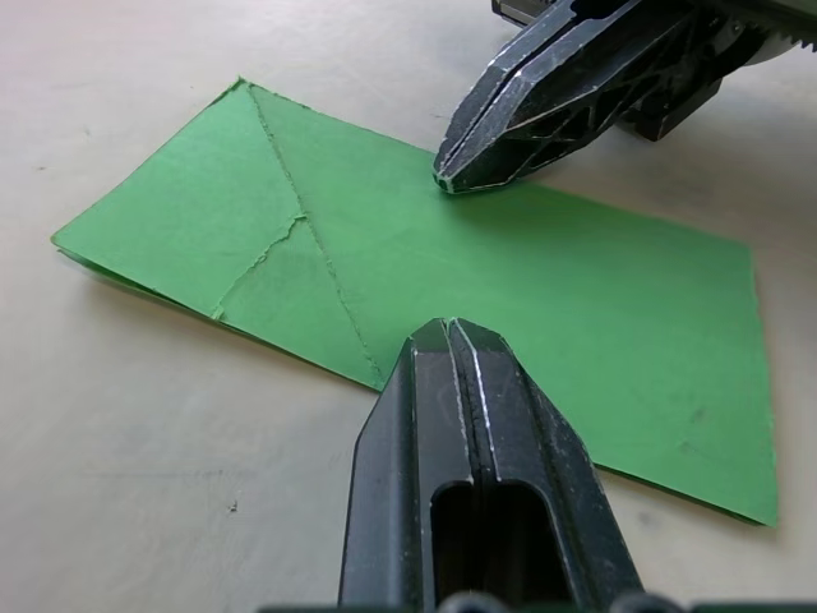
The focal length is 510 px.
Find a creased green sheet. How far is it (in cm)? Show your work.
Pixel: (294, 224)
Endpoints: (136, 170), (768, 390)
Size in the image = √((768 − 136)² + (390 − 170)²) = 669 px
Actual size ≈ 14.9 cm
Distance from the camera = focal length × actual size / size in the image = 510 × 14.9 / 669 = 11.4 cm
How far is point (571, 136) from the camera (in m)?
0.117
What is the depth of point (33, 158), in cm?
11.9
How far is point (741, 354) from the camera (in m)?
0.111
